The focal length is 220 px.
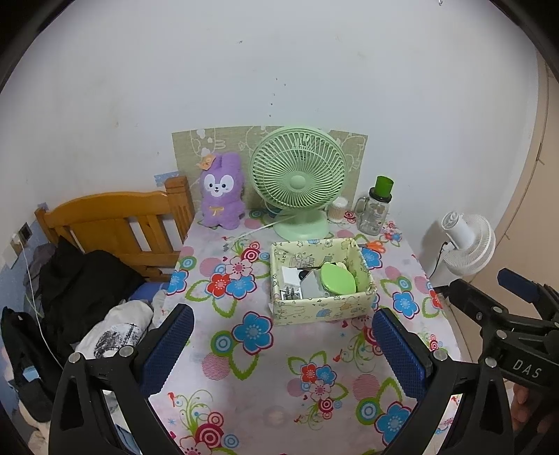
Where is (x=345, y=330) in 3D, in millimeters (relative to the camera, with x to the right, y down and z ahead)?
(135, 182, 414)

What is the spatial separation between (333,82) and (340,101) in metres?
0.060

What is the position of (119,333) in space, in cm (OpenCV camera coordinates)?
(-48.2, 26.4, 46.1)

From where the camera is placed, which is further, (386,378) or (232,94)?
(232,94)

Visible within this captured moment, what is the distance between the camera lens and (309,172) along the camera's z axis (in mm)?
417

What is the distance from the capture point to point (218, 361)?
0.357 metres

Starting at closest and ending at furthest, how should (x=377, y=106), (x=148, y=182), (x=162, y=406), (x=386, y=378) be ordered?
(x=162, y=406)
(x=386, y=378)
(x=377, y=106)
(x=148, y=182)

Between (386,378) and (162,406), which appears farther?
(386,378)

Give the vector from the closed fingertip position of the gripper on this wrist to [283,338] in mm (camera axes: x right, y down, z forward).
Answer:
(3, 154, 270)

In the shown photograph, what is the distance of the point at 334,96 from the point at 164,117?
0.492 m

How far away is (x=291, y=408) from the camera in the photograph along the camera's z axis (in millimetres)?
297

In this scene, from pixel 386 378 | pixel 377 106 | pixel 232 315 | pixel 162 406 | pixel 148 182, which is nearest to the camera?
pixel 162 406

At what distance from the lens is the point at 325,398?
0.310 m

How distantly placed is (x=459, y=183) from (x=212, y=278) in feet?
3.405

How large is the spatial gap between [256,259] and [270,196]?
169 mm

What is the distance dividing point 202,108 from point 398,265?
0.714 m

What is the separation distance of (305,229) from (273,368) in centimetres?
39.5

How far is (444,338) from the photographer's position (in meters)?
0.377

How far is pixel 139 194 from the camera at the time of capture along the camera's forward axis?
600 mm

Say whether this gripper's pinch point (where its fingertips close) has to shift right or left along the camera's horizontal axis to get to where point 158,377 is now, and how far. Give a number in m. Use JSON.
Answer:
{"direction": "left", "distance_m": 0.050}

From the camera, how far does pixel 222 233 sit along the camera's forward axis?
625mm

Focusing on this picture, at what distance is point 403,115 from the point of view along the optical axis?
1.677 ft

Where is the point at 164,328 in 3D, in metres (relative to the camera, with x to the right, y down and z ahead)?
(-0.053, 0.038, 0.082)

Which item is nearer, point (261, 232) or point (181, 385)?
point (181, 385)

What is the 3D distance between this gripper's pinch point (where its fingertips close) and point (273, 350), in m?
0.304

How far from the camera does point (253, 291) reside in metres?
0.483

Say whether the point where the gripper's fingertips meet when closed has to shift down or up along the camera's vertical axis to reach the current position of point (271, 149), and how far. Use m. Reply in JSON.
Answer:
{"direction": "up", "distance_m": 0.225}
